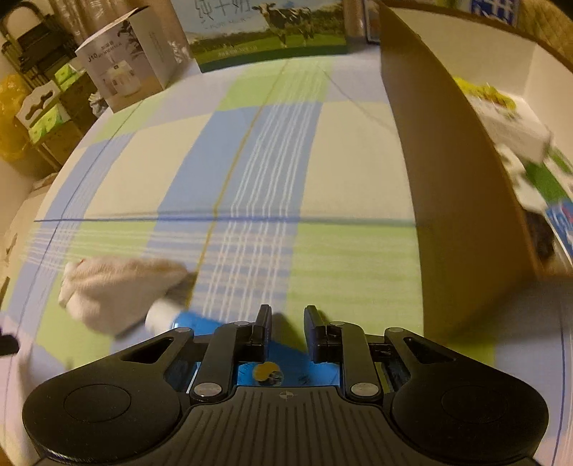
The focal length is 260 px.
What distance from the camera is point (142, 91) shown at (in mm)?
406

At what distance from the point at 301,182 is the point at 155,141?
0.235 m

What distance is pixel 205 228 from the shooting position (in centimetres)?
22.5

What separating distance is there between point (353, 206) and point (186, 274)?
14.0cm

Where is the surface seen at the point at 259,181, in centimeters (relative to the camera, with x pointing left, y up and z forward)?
(2.4, 6.1, 23.9)

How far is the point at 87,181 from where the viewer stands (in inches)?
12.78

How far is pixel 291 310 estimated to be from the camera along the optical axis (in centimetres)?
17.5

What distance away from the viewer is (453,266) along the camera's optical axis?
0.349 ft

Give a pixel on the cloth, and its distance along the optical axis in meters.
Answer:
[118,288], 0.153 meters

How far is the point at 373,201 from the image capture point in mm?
205

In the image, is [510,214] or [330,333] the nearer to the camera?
[510,214]

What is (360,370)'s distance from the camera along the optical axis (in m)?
0.066

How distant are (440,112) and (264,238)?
0.151 metres

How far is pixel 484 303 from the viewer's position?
0.073 metres

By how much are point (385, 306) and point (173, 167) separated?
0.261 metres

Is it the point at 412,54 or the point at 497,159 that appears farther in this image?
the point at 412,54

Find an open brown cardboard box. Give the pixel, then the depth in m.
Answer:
(454, 200), 0.104 m

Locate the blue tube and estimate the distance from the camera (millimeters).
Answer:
(200, 322), 157 millimeters

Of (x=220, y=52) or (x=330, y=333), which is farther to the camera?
(x=220, y=52)

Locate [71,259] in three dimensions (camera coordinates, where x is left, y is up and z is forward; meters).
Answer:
(0.262, -0.013, 0.251)
